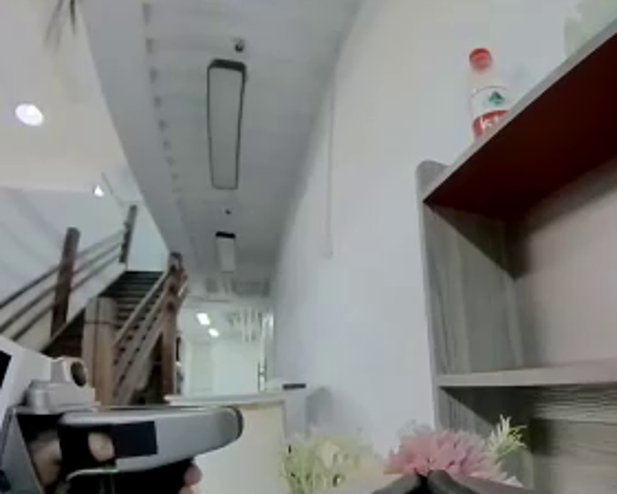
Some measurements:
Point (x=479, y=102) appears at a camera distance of 40 cm.
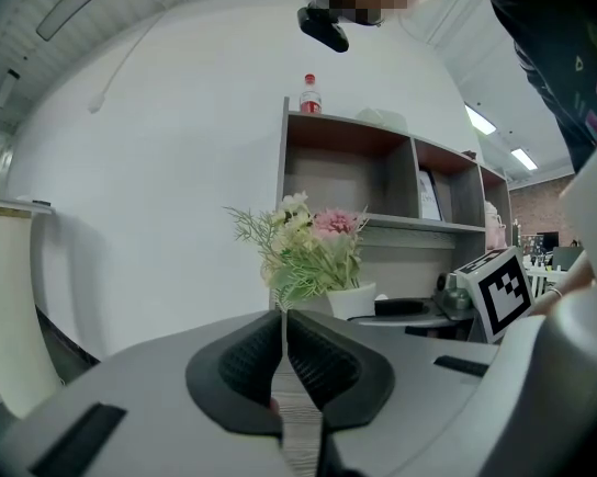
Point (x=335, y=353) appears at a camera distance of 7 cm.
